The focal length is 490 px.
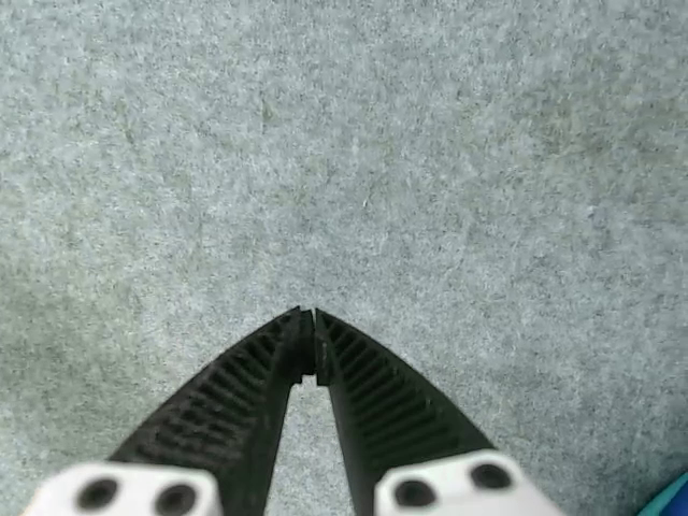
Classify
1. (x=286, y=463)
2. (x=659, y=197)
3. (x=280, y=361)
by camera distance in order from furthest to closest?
(x=286, y=463)
(x=659, y=197)
(x=280, y=361)

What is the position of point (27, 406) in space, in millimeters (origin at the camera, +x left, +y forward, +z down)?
(187, 294, 93)

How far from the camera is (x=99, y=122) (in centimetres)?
25.8

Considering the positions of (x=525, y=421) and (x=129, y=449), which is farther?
(x=525, y=421)

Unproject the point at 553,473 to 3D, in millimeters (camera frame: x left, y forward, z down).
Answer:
(-113, 258, 117)

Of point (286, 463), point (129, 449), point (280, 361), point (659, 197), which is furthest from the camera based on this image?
point (286, 463)

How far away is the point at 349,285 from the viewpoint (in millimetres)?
254

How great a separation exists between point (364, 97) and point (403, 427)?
183mm

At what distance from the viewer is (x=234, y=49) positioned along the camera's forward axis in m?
0.24

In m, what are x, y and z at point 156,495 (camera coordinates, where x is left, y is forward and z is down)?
(0.027, 0.072, 0.036)

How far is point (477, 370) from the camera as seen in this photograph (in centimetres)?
25.4

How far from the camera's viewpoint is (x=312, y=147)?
0.803 feet

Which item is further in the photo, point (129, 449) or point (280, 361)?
point (280, 361)

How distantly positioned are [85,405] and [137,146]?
0.15m

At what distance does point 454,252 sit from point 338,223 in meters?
0.06

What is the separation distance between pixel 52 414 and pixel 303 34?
0.854 ft

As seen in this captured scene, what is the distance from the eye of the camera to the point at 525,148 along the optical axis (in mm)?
233

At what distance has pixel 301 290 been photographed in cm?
25.8

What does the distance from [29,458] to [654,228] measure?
37.4cm

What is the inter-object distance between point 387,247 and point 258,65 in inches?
4.37

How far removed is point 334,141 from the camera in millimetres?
243

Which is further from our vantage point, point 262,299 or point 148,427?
point 262,299

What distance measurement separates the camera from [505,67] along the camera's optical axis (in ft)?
0.75
